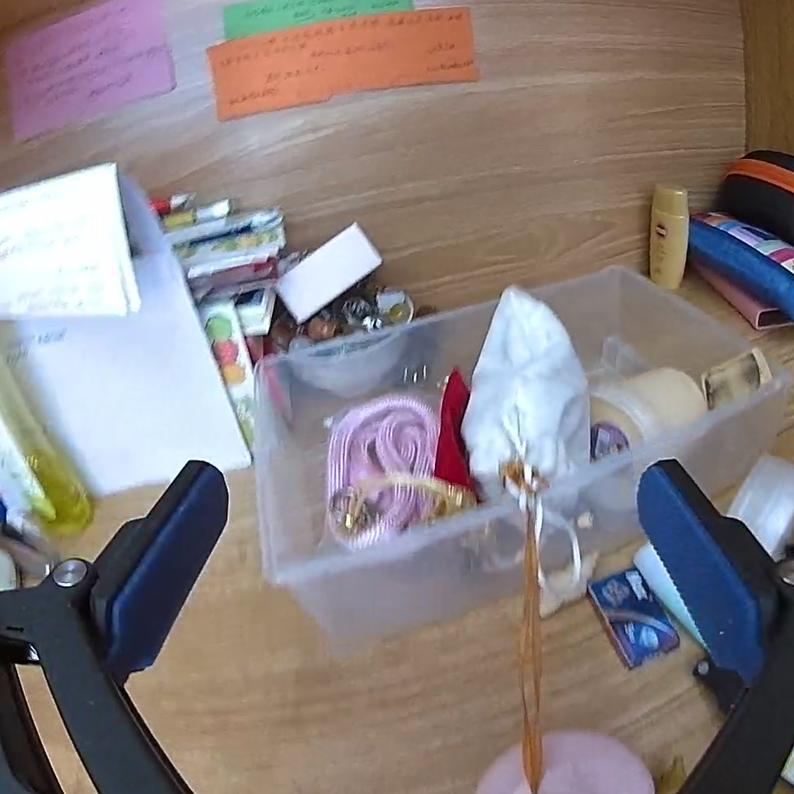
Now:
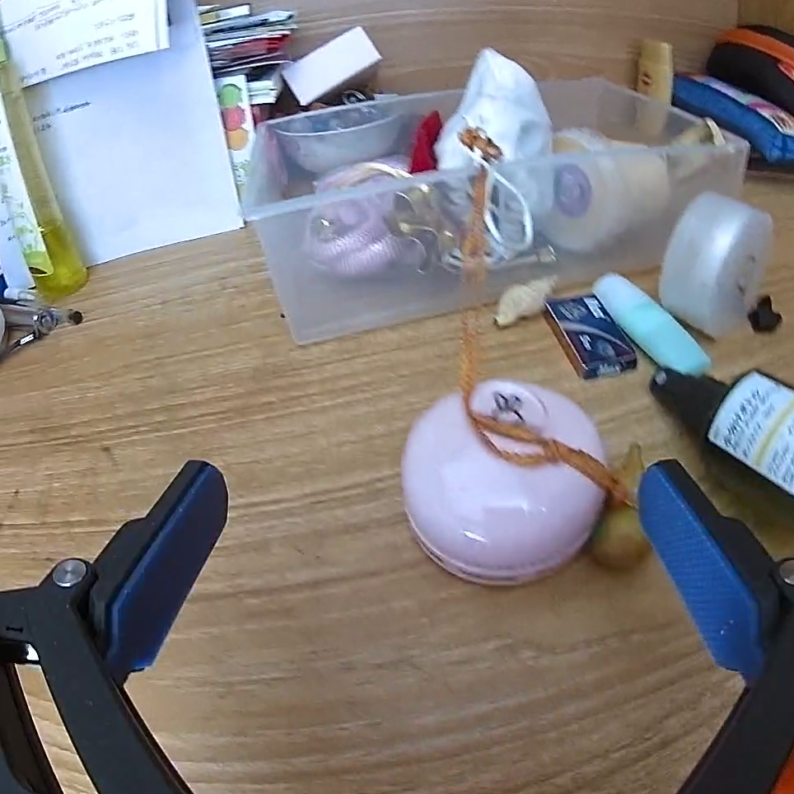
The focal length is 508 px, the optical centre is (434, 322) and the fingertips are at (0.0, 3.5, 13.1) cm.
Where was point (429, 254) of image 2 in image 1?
[468, 561]
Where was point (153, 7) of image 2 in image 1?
[114, 261]
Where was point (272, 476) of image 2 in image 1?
[338, 793]
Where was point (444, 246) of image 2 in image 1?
[483, 553]
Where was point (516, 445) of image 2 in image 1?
out of view
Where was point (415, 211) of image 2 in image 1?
[453, 529]
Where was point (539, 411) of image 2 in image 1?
[596, 769]
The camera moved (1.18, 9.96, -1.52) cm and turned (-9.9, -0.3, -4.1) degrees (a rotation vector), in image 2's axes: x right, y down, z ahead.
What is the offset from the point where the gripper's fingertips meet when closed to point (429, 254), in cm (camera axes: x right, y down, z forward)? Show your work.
Same point in image 1: (468, 561)
Lens distortion: too large to triangulate
Estimated depth ≈ 22.3 cm
Right of the camera = (x - centre x) * depth / focal length = (429 - 434) * 22.3 / 508 = -0.2 cm
Down from the camera = (y - centre y) * depth / focal length = (254 - 322) * 22.3 / 508 = -3.0 cm
From the fingertips = (right, down, depth) - fingertips = (-0.2, -3.0, 22.3) - (0.0, 3.5, 13.1) = (-0.2, -6.5, 9.2) cm
Between the fingers? no
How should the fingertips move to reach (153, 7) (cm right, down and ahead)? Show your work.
Same point in image 1: (114, 261)
Lens distortion: too large to triangulate
Estimated depth ≈ 20.5 cm
Right of the camera ≈ -15.3 cm
Down from the camera ≈ -17.2 cm
From the fingertips = (right, down, depth) - fingertips = (-15.3, -17.2, 20.5) - (0.0, 3.5, 13.1) = (-15.3, -20.7, 7.4) cm
Between the fingers? no
